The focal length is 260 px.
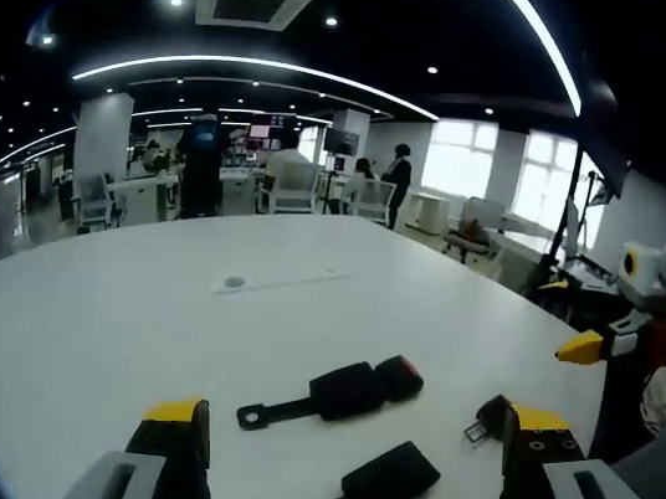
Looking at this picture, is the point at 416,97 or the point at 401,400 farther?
the point at 416,97

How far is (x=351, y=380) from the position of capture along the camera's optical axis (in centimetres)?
25.0

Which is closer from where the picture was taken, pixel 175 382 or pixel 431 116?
pixel 175 382

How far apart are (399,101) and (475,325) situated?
218.99 inches

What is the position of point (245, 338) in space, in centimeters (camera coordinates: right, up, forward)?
(-12.2, -11.8, 33.2)

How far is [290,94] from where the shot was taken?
5.54m

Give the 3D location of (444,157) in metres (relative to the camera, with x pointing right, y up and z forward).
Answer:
(2.380, 2.106, 5.182)

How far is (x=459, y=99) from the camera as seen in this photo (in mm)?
3881

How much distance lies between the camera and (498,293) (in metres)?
0.62

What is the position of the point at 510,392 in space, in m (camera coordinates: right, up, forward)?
(0.249, -0.195, 0.266)

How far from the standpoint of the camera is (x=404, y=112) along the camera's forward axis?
561.6cm

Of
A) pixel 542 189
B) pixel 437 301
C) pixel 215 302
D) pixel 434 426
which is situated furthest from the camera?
pixel 542 189

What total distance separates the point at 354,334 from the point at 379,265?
1.066 feet

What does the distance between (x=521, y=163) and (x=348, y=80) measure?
3.51 meters

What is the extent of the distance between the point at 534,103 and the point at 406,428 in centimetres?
473.4

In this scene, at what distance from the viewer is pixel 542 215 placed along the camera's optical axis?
3.44 meters

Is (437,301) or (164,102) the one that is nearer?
(437,301)

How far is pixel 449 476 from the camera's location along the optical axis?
6.26 inches

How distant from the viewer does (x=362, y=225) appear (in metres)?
1.11

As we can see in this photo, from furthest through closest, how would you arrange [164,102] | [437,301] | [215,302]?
[164,102] > [437,301] > [215,302]

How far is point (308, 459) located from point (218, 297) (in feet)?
1.04

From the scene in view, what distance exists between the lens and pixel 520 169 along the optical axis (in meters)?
3.75

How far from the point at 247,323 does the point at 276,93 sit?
21.172ft
